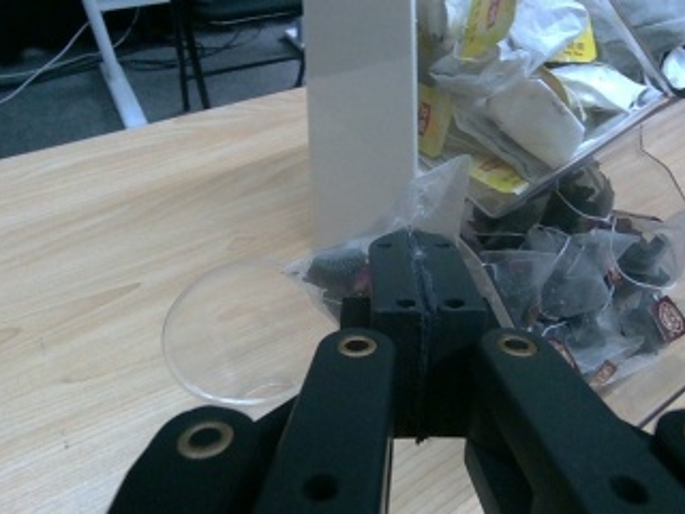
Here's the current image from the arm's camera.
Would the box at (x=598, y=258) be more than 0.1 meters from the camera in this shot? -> yes
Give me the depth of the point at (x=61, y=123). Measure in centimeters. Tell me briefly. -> The depth of the point at (x=61, y=123) is 149.6 centimeters.
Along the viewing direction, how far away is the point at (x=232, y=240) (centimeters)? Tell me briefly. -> From where the picture was taken, the point at (x=232, y=240) is about 34.9 centimeters away.
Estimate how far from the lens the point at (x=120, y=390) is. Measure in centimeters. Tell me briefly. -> The camera is separated from the point at (x=120, y=390) by 26.8 centimeters.
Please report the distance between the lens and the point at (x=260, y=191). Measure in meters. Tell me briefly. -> In camera coordinates, the point at (x=260, y=191) has a depth of 0.388 meters.
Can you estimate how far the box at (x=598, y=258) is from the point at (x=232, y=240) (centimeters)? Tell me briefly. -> The point at (x=232, y=240) and the box at (x=598, y=258) are 24.4 centimeters apart.
